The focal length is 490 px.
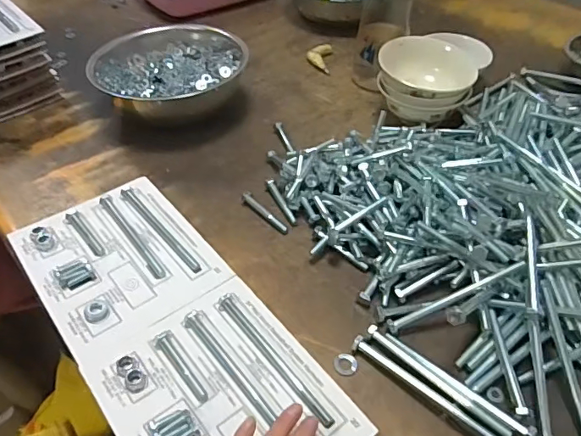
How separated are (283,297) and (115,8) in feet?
3.04

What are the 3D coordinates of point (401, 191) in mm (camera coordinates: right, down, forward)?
(137, -33, 611)

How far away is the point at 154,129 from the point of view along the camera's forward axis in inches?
30.79

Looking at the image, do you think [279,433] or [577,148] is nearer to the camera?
[279,433]

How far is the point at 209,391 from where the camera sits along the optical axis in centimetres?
47.4

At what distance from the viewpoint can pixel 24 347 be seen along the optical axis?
106.1cm

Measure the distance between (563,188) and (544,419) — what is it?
297 millimetres

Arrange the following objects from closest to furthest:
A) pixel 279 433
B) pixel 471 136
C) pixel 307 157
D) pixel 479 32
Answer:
pixel 279 433 < pixel 307 157 < pixel 471 136 < pixel 479 32

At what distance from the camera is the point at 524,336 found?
1.660ft

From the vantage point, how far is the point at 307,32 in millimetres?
1067

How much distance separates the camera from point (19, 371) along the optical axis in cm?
105.1

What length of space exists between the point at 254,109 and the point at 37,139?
34.9 centimetres

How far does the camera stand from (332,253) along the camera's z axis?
60.5 cm

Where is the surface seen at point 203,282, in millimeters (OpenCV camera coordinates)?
(-100, 73, 564)

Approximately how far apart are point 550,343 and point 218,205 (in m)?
0.42

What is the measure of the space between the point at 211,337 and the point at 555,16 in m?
1.08

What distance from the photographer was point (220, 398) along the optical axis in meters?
0.47

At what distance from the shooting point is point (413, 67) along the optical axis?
794 mm

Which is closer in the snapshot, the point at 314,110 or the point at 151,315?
the point at 151,315

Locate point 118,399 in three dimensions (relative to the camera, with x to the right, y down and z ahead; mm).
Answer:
(-162, 171, 463)

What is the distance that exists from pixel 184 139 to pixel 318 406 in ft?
1.53

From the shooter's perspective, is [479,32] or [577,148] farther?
[479,32]

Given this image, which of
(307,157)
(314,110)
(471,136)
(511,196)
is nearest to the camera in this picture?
(511,196)
